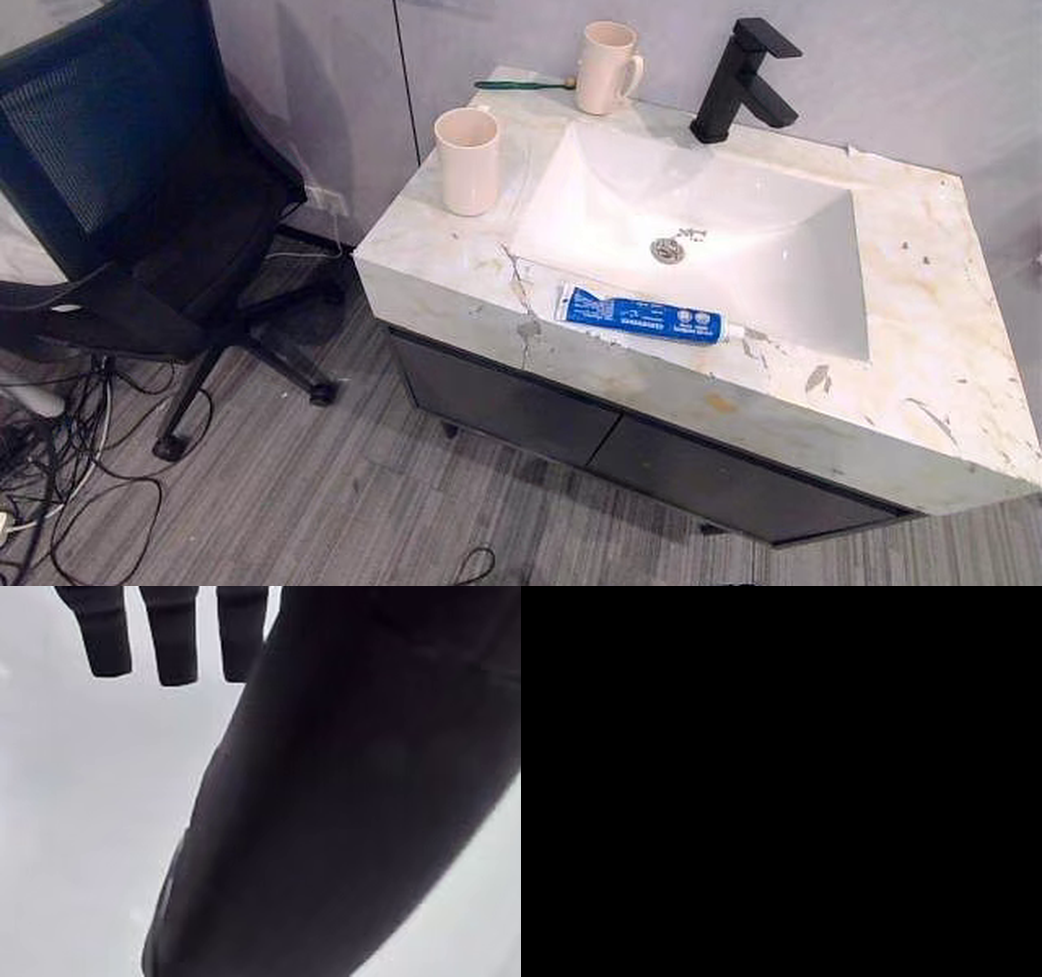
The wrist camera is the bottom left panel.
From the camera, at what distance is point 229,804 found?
6.9 cm

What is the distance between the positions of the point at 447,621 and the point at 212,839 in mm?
39

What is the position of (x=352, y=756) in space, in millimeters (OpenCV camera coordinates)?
(9, -3, 59)

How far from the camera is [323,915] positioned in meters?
0.07

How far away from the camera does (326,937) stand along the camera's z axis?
2.98 inches

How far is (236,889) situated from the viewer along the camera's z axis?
0.07 meters

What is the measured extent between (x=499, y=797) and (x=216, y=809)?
0.108 ft

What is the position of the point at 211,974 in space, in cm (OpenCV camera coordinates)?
(-0.8, 2.9, 8.4)

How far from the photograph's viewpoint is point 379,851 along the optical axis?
65mm

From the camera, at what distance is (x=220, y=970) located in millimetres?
83

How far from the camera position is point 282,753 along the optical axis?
0.06m

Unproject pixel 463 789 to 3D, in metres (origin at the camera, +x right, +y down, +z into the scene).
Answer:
(0.021, 0.001, 0.059)

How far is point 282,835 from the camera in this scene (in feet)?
0.22

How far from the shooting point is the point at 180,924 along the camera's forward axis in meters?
0.08
